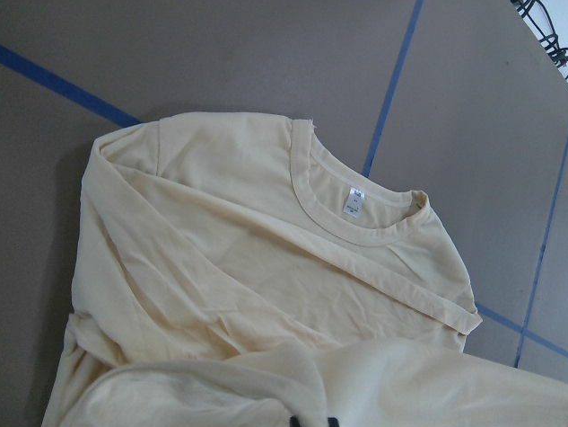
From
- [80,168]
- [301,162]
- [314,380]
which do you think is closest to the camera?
[314,380]

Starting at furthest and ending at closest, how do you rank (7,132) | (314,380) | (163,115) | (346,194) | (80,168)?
(346,194)
(163,115)
(80,168)
(7,132)
(314,380)

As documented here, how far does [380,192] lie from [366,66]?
12.6 centimetres

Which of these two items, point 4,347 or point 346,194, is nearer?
point 4,347

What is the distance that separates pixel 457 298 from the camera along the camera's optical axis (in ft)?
1.645

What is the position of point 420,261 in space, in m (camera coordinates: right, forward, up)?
(0.150, 0.459, -0.052)

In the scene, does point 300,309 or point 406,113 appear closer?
point 300,309

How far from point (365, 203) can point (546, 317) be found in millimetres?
451

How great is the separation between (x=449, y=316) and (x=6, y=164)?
0.452 metres

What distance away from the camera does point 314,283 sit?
385 millimetres

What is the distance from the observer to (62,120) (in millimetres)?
267

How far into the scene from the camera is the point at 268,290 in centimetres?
35.4

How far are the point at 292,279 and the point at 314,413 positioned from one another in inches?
7.83

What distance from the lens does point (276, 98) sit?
1.174ft

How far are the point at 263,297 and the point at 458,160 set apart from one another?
0.313 metres

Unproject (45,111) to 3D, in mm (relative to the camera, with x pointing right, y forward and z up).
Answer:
(-150, 262, 64)

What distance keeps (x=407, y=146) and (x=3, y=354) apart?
399 millimetres

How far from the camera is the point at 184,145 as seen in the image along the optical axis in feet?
1.019

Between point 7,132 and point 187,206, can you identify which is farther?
point 187,206

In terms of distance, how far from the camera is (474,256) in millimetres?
537

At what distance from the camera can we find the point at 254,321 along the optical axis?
341 mm

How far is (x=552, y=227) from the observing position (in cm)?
65.9

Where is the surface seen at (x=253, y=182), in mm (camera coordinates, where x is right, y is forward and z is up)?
(-25, 343, 26)
